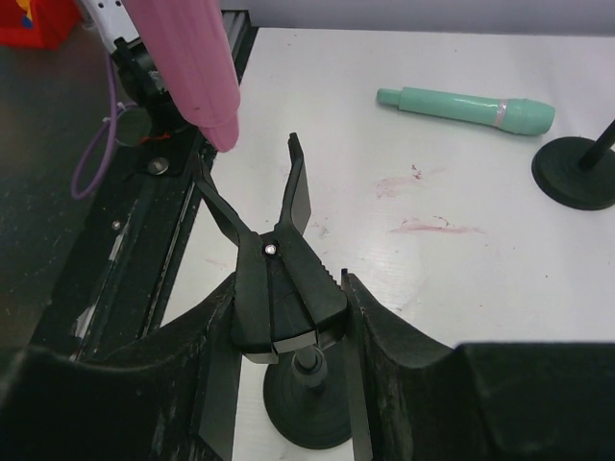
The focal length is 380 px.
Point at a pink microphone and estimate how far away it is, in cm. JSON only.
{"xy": [183, 34], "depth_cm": 14.1}
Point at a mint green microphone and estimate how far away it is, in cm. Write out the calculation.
Location: (513, 115)
Edge pixels: (379, 102), (553, 119)
Size in pixels = sqrt((553 - 379)**2 + (119 - 102)**2) = 175 px
Real size ~ 23.1 cm
Depth = focal length * real size / size in pixels = 380 * 23.1 / 175 = 50.2 cm
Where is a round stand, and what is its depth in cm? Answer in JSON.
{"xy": [581, 189], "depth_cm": 45.6}
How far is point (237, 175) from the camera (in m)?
0.522
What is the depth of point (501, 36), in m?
0.623
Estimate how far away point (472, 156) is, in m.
0.510
